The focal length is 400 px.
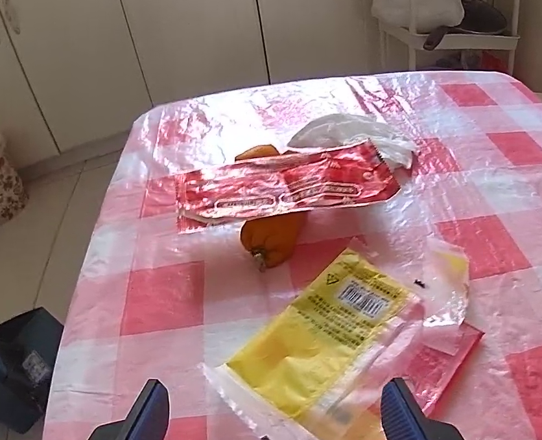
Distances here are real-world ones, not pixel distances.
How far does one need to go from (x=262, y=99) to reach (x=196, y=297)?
10.99 inches

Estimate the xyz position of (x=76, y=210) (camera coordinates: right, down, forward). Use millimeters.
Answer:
(-576, -44, 1095)

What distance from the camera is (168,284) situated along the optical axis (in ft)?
0.84

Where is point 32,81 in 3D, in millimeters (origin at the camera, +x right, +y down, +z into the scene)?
(-738, -468, 1043)

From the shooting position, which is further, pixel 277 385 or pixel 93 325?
pixel 93 325

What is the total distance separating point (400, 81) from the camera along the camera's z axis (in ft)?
1.48

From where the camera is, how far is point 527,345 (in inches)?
7.37

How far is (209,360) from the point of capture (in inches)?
8.20

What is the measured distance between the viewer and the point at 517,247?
0.24 m

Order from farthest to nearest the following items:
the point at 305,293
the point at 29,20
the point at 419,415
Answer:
the point at 29,20
the point at 305,293
the point at 419,415

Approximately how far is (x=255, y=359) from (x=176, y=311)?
0.06m

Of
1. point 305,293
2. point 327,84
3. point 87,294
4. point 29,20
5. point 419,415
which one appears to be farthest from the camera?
point 29,20

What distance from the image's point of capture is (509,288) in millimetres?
219

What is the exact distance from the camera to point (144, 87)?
1.15 metres

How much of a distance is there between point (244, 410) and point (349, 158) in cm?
19.2

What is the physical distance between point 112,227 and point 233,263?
0.383 ft

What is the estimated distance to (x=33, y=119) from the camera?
1.13 meters

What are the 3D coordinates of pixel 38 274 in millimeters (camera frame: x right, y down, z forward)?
(-614, 122, 921)

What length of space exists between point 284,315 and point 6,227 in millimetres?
1238

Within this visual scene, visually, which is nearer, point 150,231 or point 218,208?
point 218,208

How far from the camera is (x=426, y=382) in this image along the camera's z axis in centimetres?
18.2

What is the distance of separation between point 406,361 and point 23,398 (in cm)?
69.7
